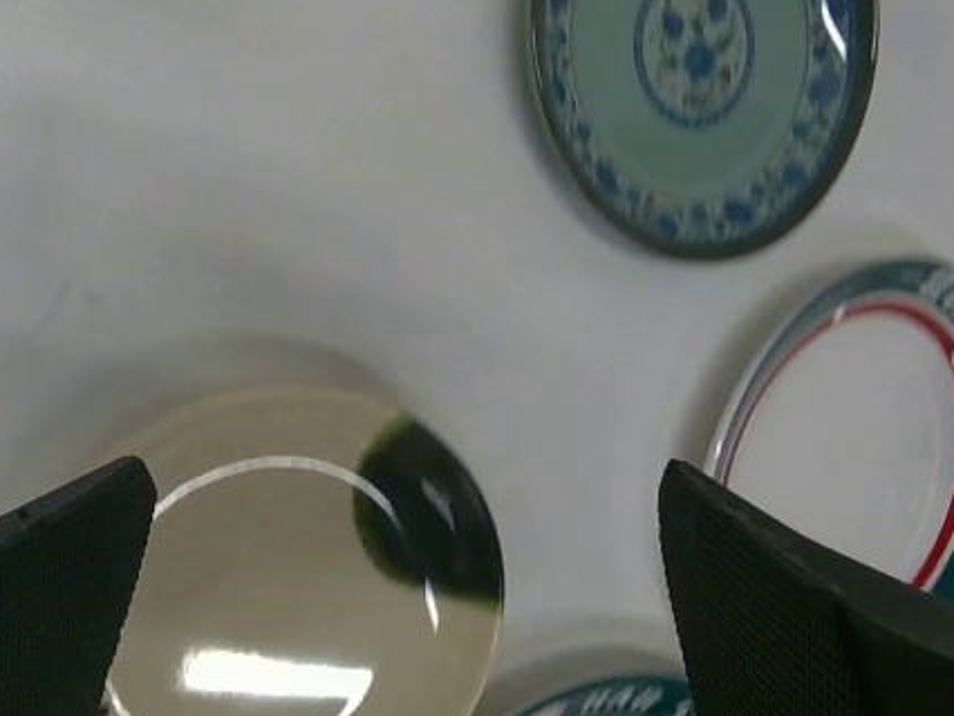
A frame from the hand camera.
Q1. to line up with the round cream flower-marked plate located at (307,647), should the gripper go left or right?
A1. left

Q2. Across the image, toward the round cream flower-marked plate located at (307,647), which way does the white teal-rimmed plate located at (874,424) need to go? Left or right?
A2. left

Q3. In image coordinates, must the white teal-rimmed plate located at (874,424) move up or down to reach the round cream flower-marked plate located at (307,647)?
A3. down

